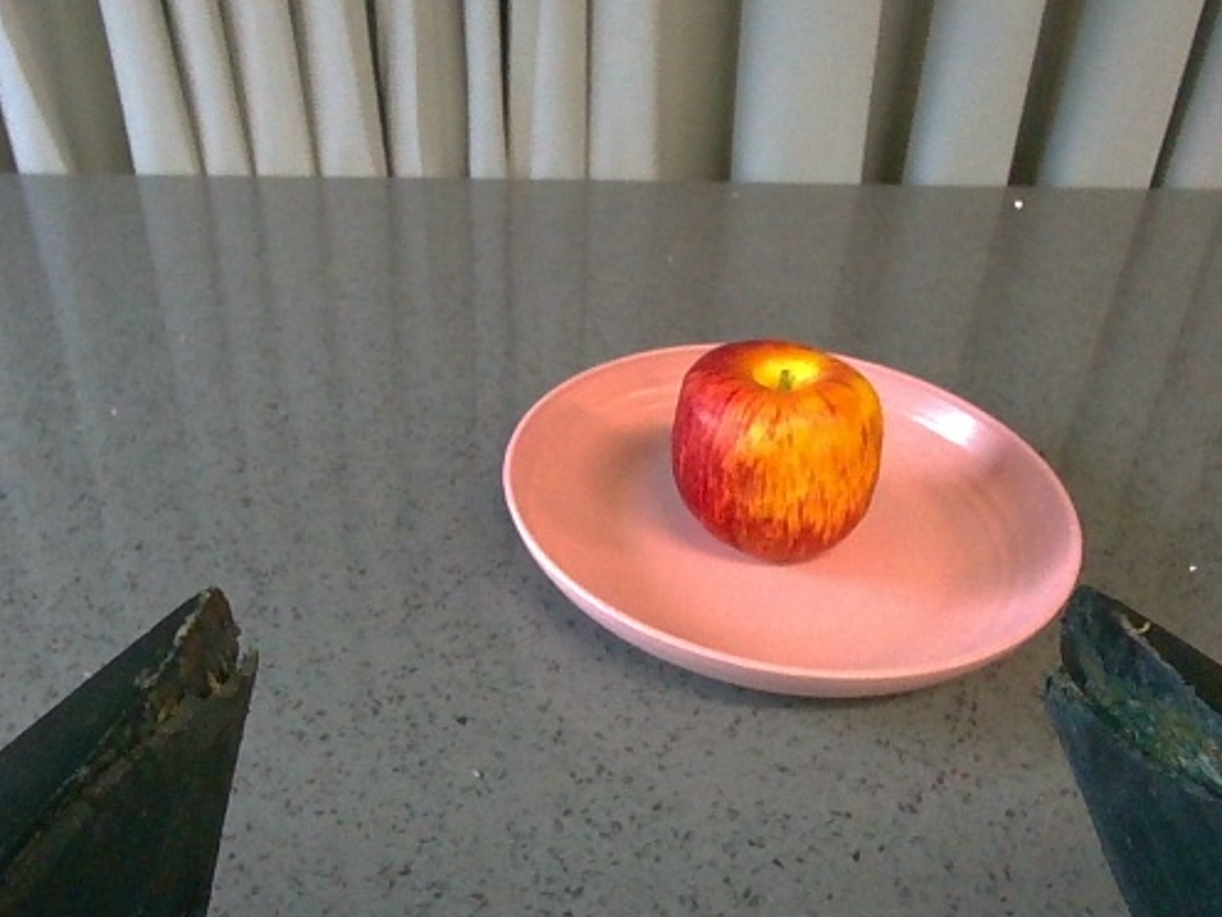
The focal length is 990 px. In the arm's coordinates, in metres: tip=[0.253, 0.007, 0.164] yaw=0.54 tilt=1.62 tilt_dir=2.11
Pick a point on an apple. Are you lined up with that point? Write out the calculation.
Apple: at (777, 437)
Going straight down, the gripper lands: below the picture
Error right in the picture ≈ 0.067 m
Error up in the picture ≈ 0.185 m
Picture right, in the arm's axes = (cos(yaw), sin(yaw)) = (cos(0.54), sin(0.54)) = (0.858, 0.514)
Picture up, in the arm's axes = (-sin(yaw), cos(yaw)) = (-0.514, 0.858)
Move = error right × picture right + error up × picture up = 0.067 × (0.858, 0.514) + 0.185 × (-0.514, 0.858) = (-0.038, 0.193) m
Goal = tip + move = (0.253, 0.007) + (-0.038, 0.193) = (0.215, 0.200) m
Distance to move = √((-0.038)² + 0.193²) = 0.197 m
Lined up (within 0.02 m)? 0.197 ≥ 0.02, so no
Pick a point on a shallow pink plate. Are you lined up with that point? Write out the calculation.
Shallow pink plate: at (957, 565)
Going straight down, the gripper lands: below the picture
Error right in the picture ≈ 0.137 m
Error up in the picture ≈ 0.191 m
Picture right, in the arm's axes = (cos(yaw), sin(yaw)) = (cos(0.54), sin(0.54)) = (0.858, 0.514)
Picture up, in the arm's axes = (-sin(yaw), cos(yaw)) = (-0.514, 0.858)
Move = error right × picture right + error up × picture up = 0.137 × (0.858, 0.514) + 0.191 × (-0.514, 0.858) = (0.019, 0.234) m
Goal = tip + move = (0.253, 0.007) + (0.019, 0.234) = (0.272, 0.241) m
Distance to move = √(0.019² + 0.234²) = 0.235 m
Lined up (within 0.02 m)? 0.235 ≥ 0.02, so no
